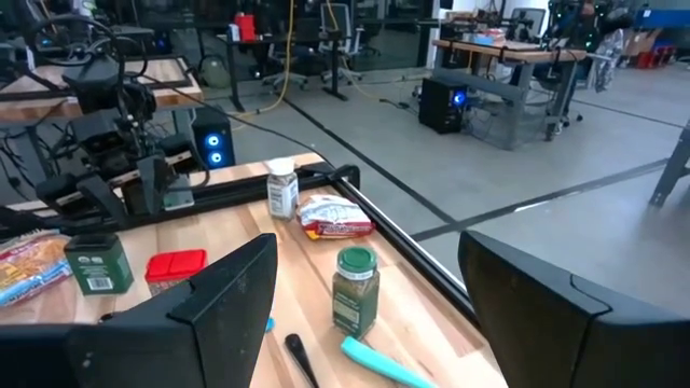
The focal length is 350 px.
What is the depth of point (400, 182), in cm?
266.5
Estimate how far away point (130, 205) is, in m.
0.598
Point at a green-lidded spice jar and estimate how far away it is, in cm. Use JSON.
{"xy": [358, 276], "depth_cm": 37.7}
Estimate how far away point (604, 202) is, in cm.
245.7
